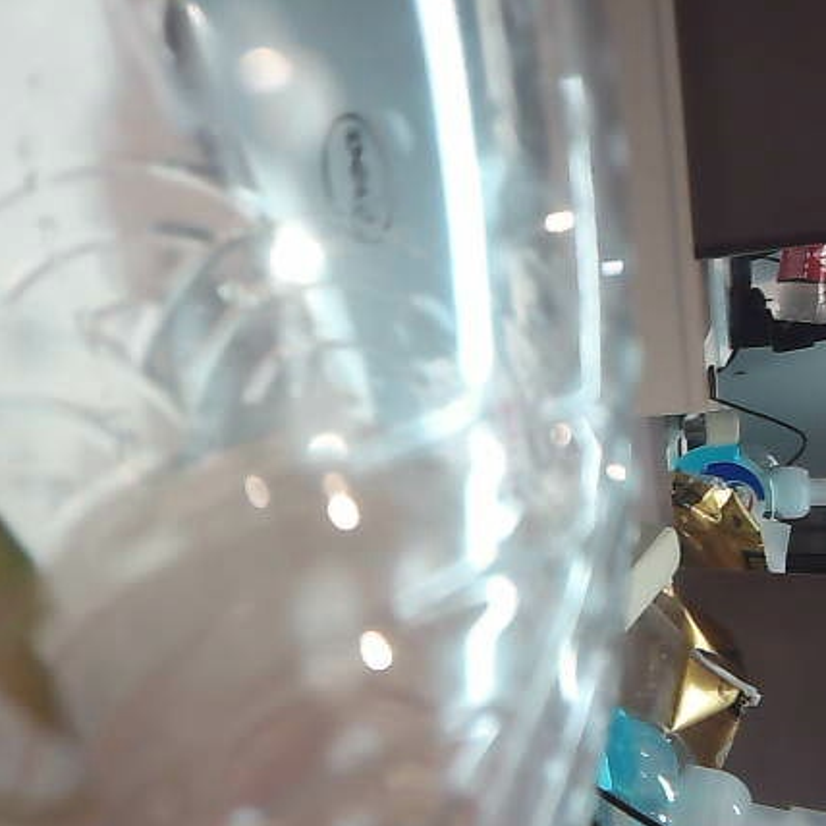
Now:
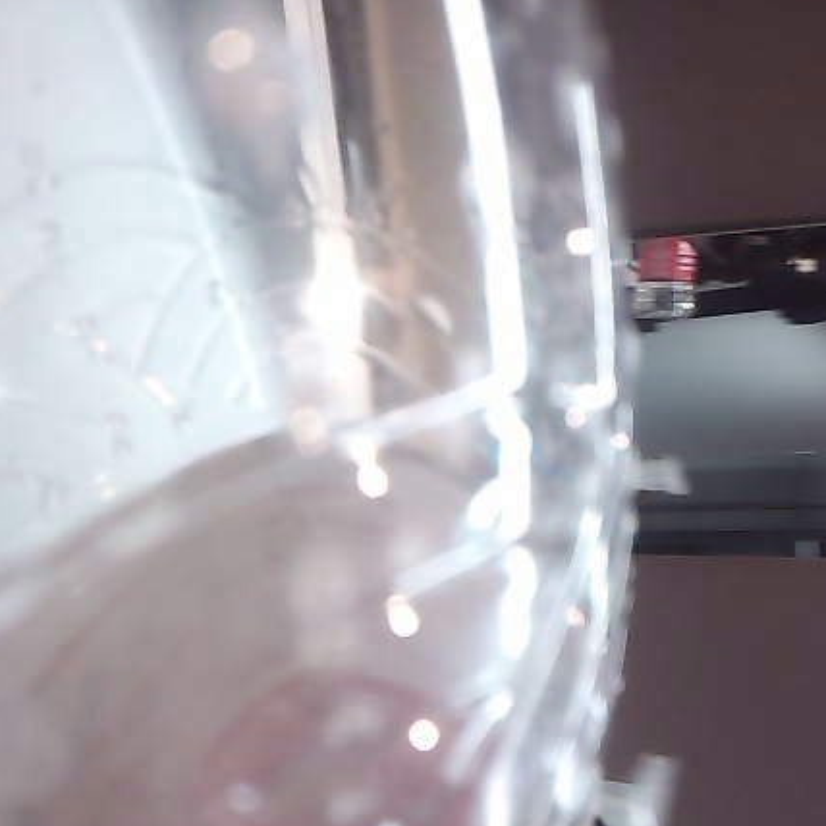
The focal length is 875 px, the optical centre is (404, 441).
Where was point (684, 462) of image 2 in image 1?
out of view
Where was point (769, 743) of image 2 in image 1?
out of view
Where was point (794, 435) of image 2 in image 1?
out of view
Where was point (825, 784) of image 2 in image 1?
out of view
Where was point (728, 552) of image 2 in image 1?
out of view
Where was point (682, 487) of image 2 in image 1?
out of view
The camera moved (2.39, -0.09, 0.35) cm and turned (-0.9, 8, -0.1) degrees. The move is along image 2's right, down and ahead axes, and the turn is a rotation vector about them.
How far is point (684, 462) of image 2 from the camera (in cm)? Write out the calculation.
In image 1: out of view, so can't triangulate
Depth ~ 55.1 cm
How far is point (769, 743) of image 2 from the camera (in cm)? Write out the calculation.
In image 1: out of view, so can't triangulate
Depth ~ 58.3 cm
